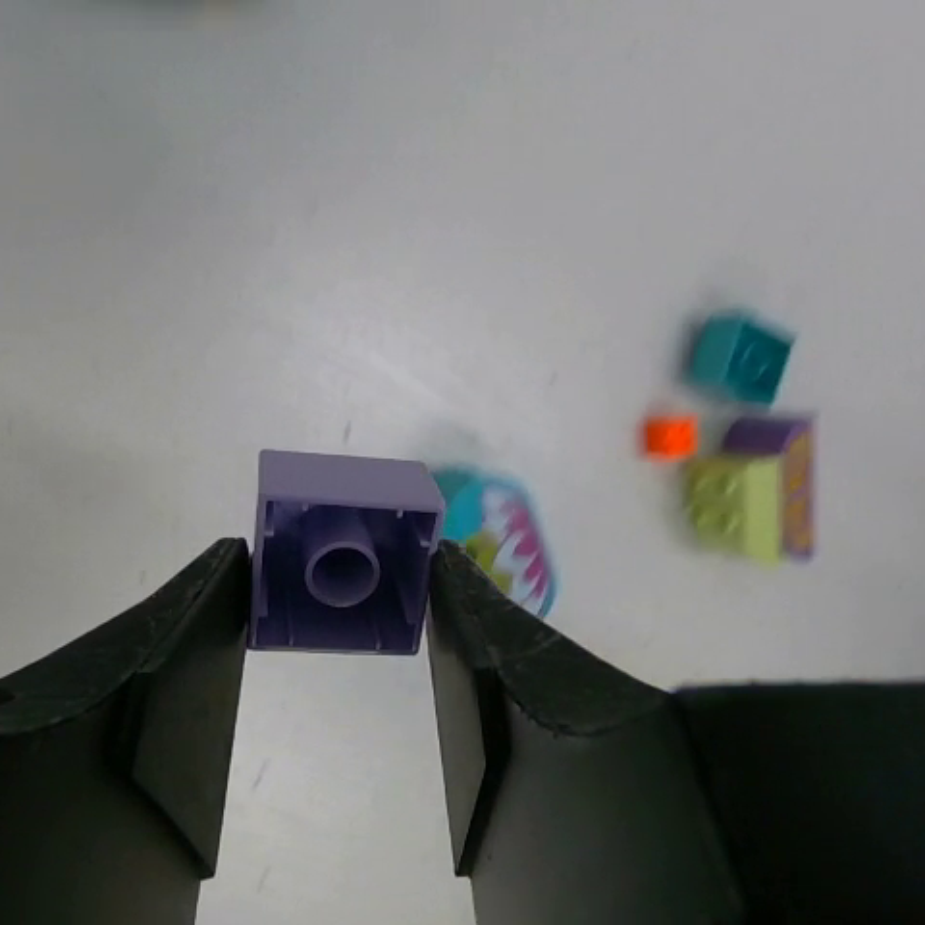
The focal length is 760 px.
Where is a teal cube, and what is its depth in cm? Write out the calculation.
Pixel: (739, 357)
Edge pixels: (694, 341), (782, 371)
Span in pixels = sqrt((782 - 694)^2 + (371 - 341)^2) = 93 px
Actual span ≈ 3.9 cm
Distance = focal length * actual span / span in pixels = 760 * 3.9 / 93 = 31.9 cm
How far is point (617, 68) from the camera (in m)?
0.295
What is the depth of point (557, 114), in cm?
28.9
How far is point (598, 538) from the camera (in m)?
0.321
